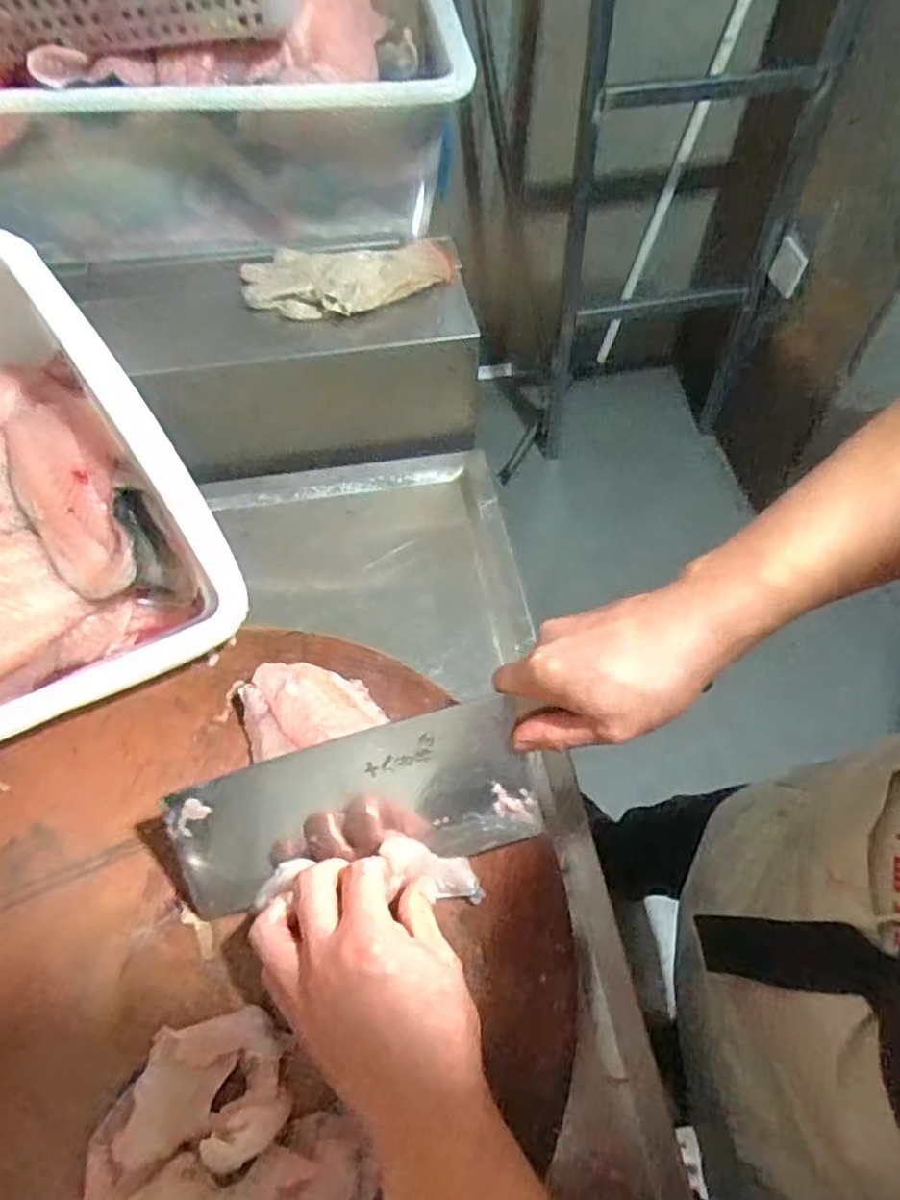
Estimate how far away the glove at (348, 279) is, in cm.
64.1
